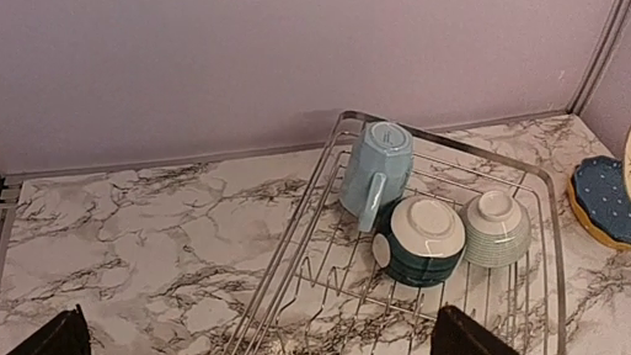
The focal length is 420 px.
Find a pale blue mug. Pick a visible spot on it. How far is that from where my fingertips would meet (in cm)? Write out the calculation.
Where the fingertips would meet: at (259, 337), depth ≈ 9.3 cm
Pale blue mug: at (377, 169), depth ≈ 45.6 cm
Forward = object depth - fingertip depth = 45.6 - 9.3 = 36.3 cm
Right of the fingertips ≈ 13.7 cm
Down from the fingertips ≈ 0.1 cm
Total distance = √(forward² + right² + down²) = √(36.3² + 13.7² + 0.1²) = 38.8 cm
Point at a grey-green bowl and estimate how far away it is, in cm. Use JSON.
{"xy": [496, 228], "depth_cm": 42.7}
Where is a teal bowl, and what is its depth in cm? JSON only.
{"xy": [422, 240], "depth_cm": 41.2}
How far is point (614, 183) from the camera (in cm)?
54.4
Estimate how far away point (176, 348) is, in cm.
39.7
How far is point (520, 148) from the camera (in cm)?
66.0
